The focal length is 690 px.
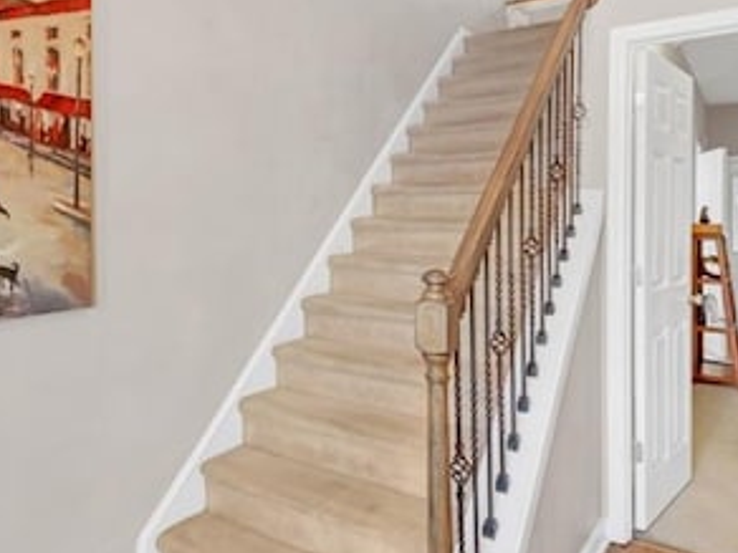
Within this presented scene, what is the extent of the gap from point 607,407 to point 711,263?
3505mm

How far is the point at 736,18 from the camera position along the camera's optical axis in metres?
2.70

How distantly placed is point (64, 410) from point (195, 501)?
0.68m

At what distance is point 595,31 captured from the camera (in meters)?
2.94

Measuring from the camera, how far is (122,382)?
2.10m

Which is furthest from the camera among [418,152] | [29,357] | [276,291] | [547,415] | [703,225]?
[703,225]

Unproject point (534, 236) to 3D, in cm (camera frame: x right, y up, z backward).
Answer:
(52, 14, -240)

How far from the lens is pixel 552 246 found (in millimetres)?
2606

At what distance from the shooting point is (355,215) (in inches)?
130

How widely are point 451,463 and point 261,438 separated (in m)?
1.09

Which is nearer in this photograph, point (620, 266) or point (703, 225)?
point (620, 266)

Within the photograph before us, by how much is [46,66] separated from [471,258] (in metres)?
1.23

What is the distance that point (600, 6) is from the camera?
292cm

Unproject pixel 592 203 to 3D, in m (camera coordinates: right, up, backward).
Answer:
(0.85, 0.30, -2.92)

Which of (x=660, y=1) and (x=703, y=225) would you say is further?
(x=703, y=225)

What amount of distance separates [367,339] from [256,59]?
1188 millimetres

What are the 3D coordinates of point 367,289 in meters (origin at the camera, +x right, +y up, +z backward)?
(-0.03, -0.05, -3.00)

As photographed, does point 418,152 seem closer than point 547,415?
No

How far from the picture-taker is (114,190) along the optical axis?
200 centimetres

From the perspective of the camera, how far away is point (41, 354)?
1.83 m

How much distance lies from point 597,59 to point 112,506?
2484mm

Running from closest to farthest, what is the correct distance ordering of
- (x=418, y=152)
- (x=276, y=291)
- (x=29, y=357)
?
(x=29, y=357) → (x=276, y=291) → (x=418, y=152)

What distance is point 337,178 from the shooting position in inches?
125
